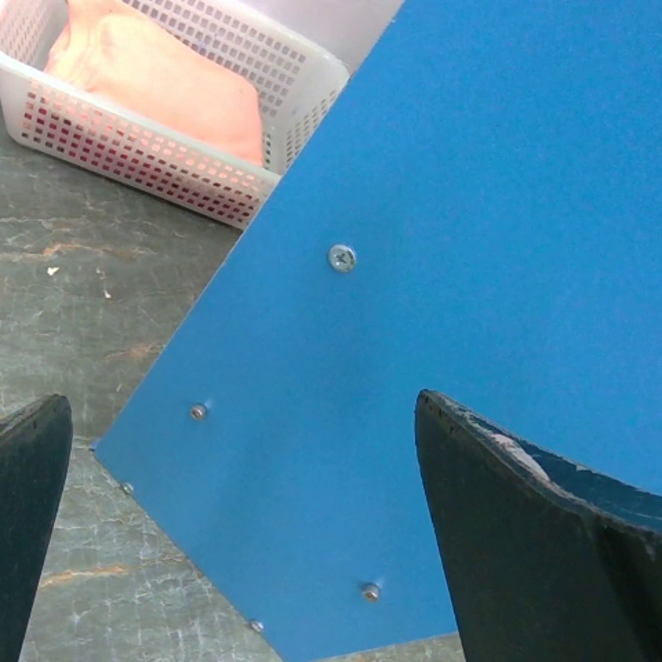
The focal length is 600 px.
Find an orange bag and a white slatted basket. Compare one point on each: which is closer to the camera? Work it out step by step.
Orange bag: at (119, 58), depth ~ 56.7 cm
White slatted basket: at (69, 124), depth ~ 49.9 cm
Depths: 49.9 < 56.7
Answer: white slatted basket
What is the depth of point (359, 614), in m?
0.323
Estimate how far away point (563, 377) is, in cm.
18.8
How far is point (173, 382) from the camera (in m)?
0.320
